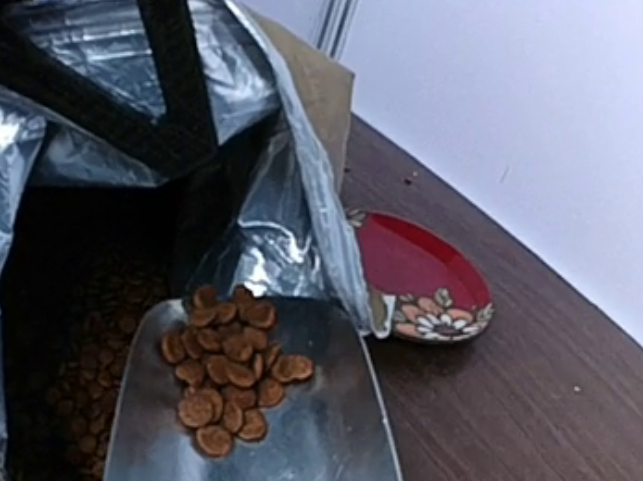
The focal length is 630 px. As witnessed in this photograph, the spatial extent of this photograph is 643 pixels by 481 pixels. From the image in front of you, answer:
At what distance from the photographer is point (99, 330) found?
0.259 meters

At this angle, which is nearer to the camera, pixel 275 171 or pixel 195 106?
pixel 195 106

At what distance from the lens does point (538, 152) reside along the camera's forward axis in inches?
24.92

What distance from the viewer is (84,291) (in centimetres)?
26.5

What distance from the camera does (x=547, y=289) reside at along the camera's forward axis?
56.1 cm

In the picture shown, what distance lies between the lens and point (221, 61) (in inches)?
5.56

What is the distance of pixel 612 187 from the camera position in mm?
573

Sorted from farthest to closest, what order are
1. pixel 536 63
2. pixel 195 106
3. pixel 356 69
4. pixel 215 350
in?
pixel 356 69 → pixel 536 63 → pixel 215 350 → pixel 195 106

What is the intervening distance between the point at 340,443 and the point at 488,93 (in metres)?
0.599

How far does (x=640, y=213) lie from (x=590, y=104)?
117 mm

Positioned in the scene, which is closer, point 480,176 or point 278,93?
point 278,93

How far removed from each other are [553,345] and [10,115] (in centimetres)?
44.8

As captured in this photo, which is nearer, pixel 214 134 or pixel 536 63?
pixel 214 134

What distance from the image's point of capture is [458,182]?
71.5cm

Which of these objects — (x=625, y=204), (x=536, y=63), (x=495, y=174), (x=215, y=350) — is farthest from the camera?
(x=495, y=174)

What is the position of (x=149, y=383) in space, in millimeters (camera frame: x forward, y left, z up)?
(146, 42, -35)

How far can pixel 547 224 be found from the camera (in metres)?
0.633

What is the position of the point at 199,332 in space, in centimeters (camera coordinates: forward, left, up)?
(16.0, 3.2, -2.4)

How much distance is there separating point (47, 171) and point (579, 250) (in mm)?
560

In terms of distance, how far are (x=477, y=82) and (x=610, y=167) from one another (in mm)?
183

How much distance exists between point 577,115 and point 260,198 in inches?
19.96

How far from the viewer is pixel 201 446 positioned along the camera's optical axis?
5.46 inches

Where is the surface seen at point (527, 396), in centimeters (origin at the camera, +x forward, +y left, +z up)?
(41.9, -14.7, -10.7)
